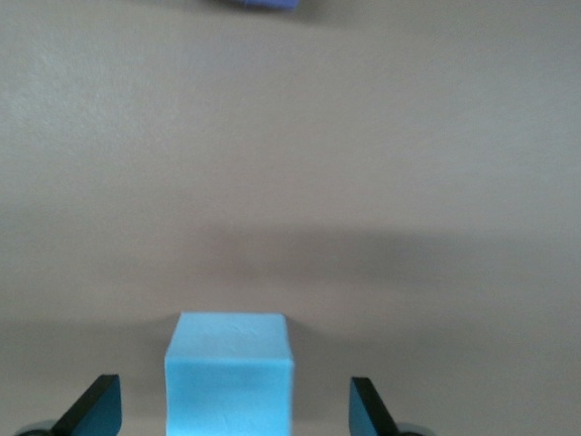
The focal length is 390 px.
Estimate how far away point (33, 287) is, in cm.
22.6
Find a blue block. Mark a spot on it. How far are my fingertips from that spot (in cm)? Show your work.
Where the fingertips would meet: pixel (239, 386), depth ≈ 16.4 cm
Blue block: pixel (229, 362), depth ≈ 18.4 cm
Forward = object depth - fingertip depth = 18.4 - 16.4 = 2.0 cm
Right of the fingertips ≈ -0.6 cm
Down from the fingertips ≈ -0.4 cm
Distance = √(forward² + right² + down²) = √(2.0² + (-0.6)² + (-0.4)²) = 2.1 cm
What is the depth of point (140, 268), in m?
0.228
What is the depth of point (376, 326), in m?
0.245
